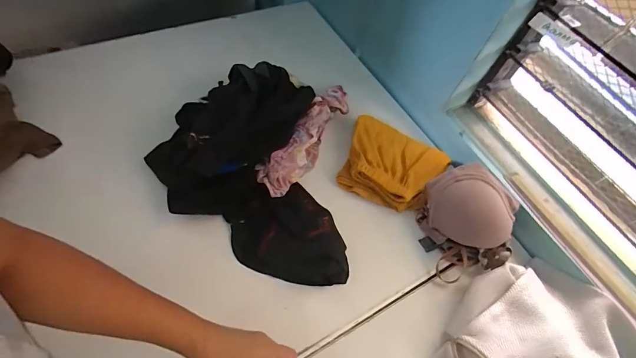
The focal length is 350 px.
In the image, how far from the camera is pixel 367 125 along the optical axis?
724 mm

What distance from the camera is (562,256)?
0.598 meters

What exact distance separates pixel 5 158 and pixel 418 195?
2.321 feet

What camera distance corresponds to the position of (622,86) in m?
0.564

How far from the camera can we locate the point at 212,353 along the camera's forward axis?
0.352 m

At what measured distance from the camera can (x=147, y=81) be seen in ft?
2.638

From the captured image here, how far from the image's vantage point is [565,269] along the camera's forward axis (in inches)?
23.41

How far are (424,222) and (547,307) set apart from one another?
8.84 inches

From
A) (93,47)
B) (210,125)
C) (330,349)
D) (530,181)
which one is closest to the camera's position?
(330,349)

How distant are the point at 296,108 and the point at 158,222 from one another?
1.087 feet

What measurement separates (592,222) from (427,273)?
306 mm

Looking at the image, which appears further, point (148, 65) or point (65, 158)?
point (148, 65)

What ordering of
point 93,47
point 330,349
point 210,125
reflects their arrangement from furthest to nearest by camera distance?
point 93,47
point 210,125
point 330,349

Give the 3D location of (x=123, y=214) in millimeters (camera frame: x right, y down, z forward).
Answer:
(-357, 66, 642)

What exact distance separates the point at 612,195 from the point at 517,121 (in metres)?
0.210

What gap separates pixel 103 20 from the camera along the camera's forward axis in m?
1.278

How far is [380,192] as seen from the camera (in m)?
0.651

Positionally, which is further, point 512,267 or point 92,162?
point 92,162

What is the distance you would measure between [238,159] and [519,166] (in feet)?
1.729

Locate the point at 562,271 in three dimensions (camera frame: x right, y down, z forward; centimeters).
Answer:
(41.9, 15.9, 59.7)

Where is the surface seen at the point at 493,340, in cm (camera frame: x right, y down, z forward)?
(25.7, 23.6, 50.9)

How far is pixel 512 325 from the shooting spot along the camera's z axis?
52.8 centimetres

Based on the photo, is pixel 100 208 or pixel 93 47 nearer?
pixel 100 208
